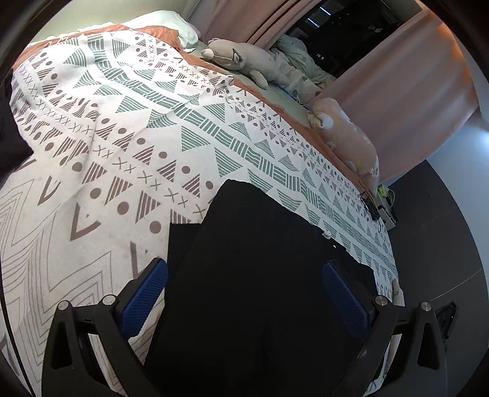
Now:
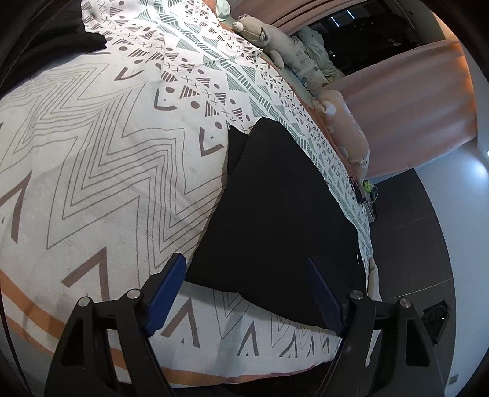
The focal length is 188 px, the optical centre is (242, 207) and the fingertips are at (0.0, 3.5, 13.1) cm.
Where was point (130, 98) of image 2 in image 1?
[45, 239]
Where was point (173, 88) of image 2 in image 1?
[100, 187]
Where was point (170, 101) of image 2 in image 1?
[94, 215]
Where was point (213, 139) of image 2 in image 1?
[148, 253]
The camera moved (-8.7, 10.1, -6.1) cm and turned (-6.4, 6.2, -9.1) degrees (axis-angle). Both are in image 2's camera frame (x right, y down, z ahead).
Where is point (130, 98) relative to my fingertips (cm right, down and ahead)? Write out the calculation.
Same point in image 1: (45, 239)
Lens distortion: too large to triangulate
Estimated depth ≈ 14.4 cm
Right of the camera ≈ -11.5 cm
Down from the camera ≈ -11.2 cm
From the fingertips = (right, down, depth) - fingertips = (-11.5, -11.2, 14.4) - (0.0, 3.5, 13.1) = (-11.5, -14.7, 1.3) cm
Is that point where the fingertips would close? no
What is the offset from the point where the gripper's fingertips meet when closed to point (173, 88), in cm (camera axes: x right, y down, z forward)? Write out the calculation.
Same point in image 1: (100, 187)
Lens distortion: too large to triangulate
Estimated depth ≈ 21.2 cm
Right of the camera ≈ -9.7 cm
Down from the camera ≈ -16.7 cm
From the fingertips = (right, down, depth) - fingertips = (-9.7, -16.7, 21.2) - (0.0, 3.5, 13.1) = (-9.7, -20.2, 8.1) cm
Is that point where the fingertips would close? no
